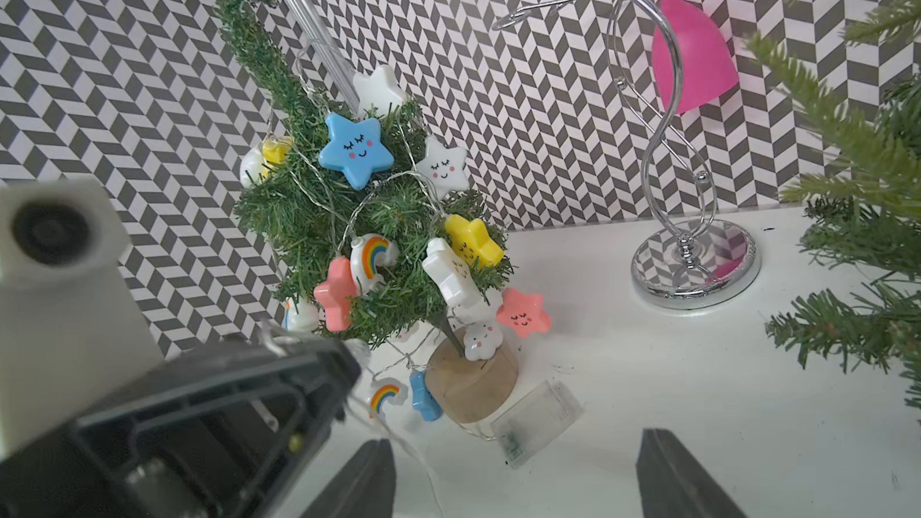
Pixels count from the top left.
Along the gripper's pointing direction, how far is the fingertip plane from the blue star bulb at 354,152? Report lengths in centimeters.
25.1 cm
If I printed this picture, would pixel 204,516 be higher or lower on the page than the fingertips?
lower
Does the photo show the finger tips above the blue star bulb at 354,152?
no
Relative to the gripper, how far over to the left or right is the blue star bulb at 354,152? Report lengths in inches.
4.0 in to the left
